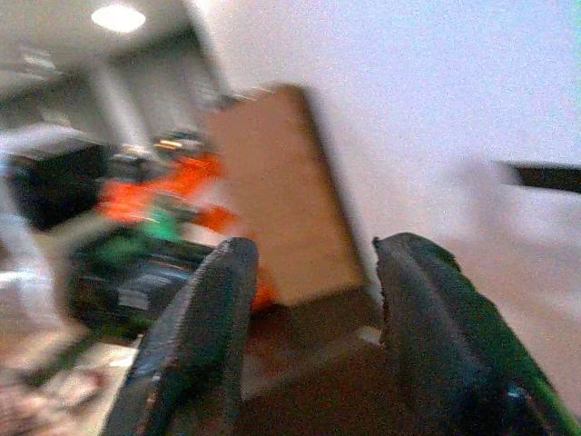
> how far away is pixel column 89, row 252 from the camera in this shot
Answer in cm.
Approx. 18.9 cm.
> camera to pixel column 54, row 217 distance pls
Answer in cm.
Approx. 17.6 cm.
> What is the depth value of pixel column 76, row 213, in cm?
Approx. 18.5 cm.
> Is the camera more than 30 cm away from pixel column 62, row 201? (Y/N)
N.
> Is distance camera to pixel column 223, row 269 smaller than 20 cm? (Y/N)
Y.
